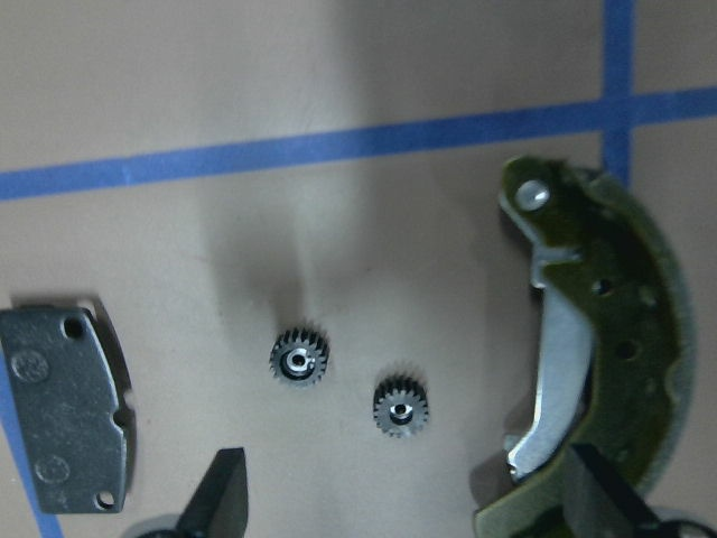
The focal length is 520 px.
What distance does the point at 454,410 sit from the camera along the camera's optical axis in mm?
210

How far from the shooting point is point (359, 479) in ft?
0.72

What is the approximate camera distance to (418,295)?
19.7 cm

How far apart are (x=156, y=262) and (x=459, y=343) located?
11.9 cm

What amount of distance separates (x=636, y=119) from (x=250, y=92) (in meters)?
0.13

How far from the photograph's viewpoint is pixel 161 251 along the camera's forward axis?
0.634ft

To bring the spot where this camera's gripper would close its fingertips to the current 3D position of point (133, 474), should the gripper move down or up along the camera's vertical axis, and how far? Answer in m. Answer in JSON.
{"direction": "down", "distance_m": 0.029}

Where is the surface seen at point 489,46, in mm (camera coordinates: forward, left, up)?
(172, -42, 75)

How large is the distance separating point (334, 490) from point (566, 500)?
10.7 cm

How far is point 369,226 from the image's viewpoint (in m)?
0.19

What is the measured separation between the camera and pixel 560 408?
0.19m

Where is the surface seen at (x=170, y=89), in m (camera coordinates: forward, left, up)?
(0.178, 0.065, 0.062)

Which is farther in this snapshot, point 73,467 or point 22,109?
point 73,467

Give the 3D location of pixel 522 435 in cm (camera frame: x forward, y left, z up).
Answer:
(20.1, -6.2, -6.4)

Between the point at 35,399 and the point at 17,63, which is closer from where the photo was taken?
the point at 17,63

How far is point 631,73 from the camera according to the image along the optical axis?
17.4 cm

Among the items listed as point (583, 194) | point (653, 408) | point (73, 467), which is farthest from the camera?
point (73, 467)

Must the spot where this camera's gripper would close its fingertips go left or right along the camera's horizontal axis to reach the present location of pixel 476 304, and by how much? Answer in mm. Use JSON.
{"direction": "right", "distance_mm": 31}

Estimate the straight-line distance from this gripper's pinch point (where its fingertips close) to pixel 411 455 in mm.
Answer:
59

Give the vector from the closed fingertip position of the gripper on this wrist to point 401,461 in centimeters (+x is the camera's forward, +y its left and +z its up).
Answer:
(5.6, -0.4, -2.2)

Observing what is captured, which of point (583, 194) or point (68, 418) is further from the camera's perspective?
point (68, 418)

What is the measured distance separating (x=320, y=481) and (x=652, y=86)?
7.70 inches

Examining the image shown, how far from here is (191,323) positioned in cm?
20.1

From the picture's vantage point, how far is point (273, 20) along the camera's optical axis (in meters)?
0.17

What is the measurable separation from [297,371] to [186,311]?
49 millimetres

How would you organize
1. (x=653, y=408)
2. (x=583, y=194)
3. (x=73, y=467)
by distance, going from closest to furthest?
(x=583, y=194) < (x=653, y=408) < (x=73, y=467)

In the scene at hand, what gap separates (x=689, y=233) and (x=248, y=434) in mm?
186
